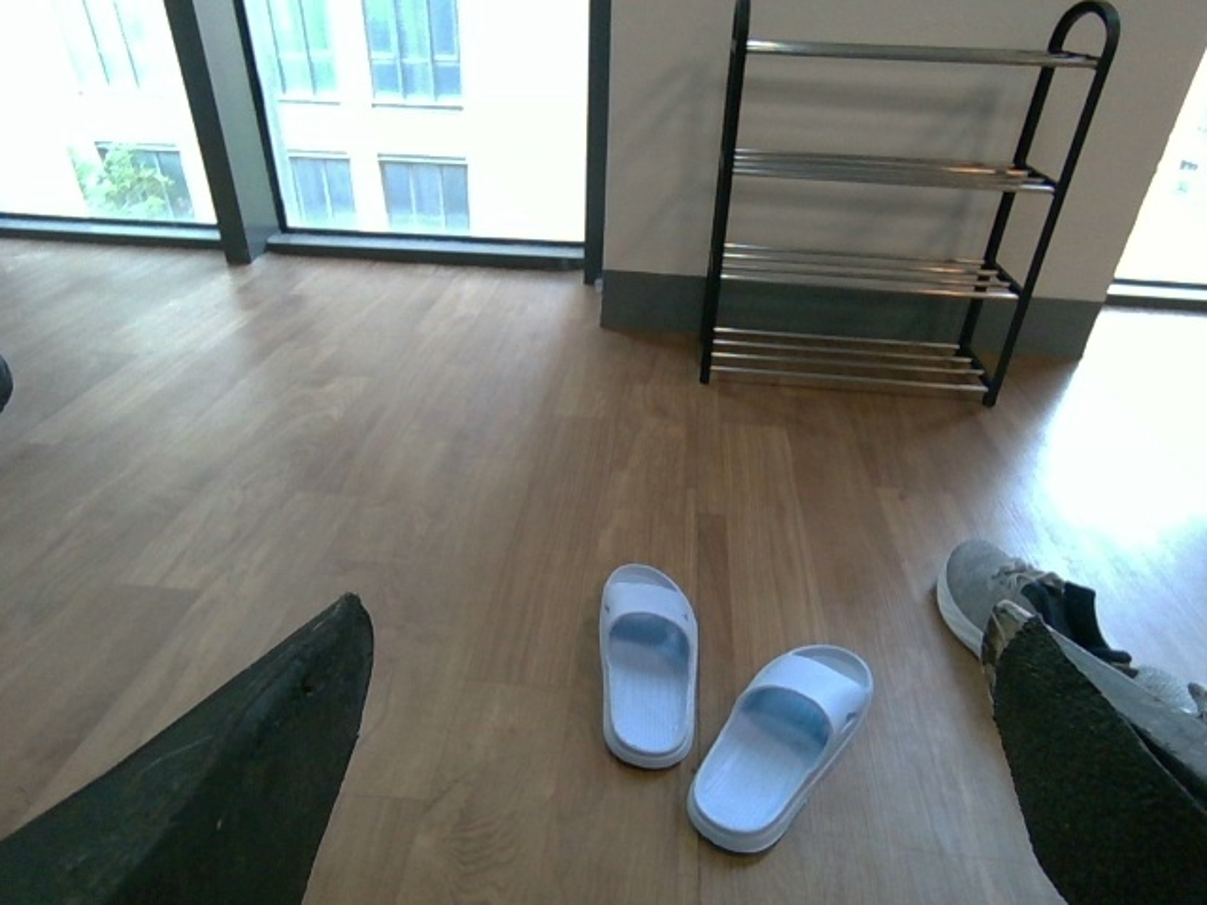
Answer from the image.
### Point to any sandals. Not visible? Then just say "missing".
(645,660)

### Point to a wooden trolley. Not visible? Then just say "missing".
missing

